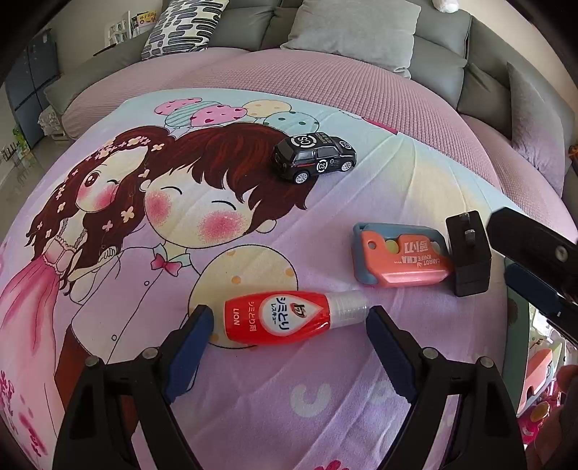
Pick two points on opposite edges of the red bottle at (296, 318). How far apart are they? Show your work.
Actual size ≈ 2.5 cm
Opposite edges: (294, 291), (298, 341)
Size in pixels = sqrt((298 - 294)^2 + (341 - 291)^2) = 50 px
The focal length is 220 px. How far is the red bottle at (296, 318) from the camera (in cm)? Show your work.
Depth = focal length * actual size / size in pixels = 220 * 2.5 / 50 = 11.0 cm
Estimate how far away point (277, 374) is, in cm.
10.3
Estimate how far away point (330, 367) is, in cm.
10.6
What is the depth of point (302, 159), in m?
0.150
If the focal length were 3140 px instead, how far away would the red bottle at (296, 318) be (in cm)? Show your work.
Depth = focal length * actual size / size in pixels = 3140 * 2.5 / 50 = 157.0 cm
